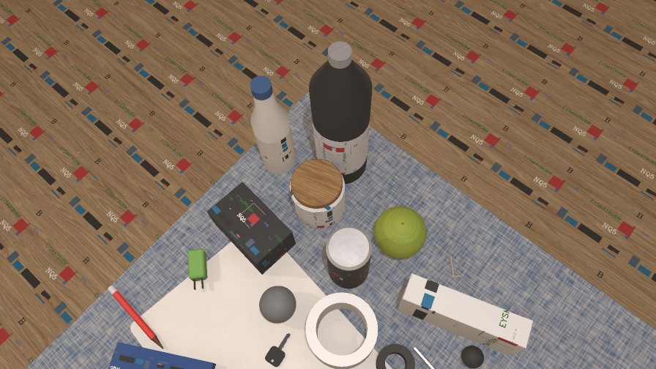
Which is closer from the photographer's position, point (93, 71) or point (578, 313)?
point (578, 313)

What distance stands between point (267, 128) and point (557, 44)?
1.612m

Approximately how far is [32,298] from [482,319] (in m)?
1.498

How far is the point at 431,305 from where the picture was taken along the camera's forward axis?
2.454 ft

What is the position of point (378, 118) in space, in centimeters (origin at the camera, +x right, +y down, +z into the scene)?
(18.1, -23.6, 190.3)

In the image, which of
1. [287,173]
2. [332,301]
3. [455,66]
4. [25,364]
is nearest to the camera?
[332,301]

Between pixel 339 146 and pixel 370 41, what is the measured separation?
1.351m

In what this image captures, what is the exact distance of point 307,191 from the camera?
0.813 meters

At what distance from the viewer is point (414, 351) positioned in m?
0.804

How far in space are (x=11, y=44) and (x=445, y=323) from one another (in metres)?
2.088

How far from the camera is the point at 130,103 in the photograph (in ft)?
6.444

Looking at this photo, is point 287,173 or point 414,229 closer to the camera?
point 414,229

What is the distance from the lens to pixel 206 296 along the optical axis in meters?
0.851

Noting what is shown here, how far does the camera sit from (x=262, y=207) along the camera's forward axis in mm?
843

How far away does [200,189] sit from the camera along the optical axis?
1811 millimetres

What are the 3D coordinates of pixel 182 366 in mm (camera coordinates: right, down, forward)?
(-218, 273, 791)

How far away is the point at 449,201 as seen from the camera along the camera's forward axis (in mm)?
905
